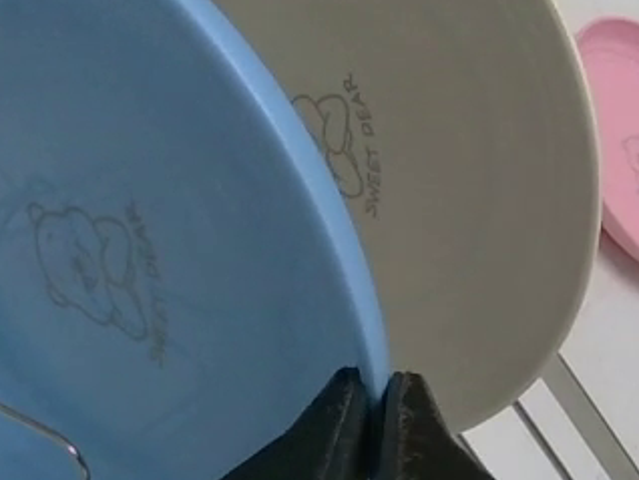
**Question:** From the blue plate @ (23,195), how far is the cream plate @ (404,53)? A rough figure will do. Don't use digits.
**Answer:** one hundred five millimetres

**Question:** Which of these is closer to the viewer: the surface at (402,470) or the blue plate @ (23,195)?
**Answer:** the surface at (402,470)

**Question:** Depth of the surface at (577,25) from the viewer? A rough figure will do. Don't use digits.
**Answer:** five hundred sixty-two millimetres

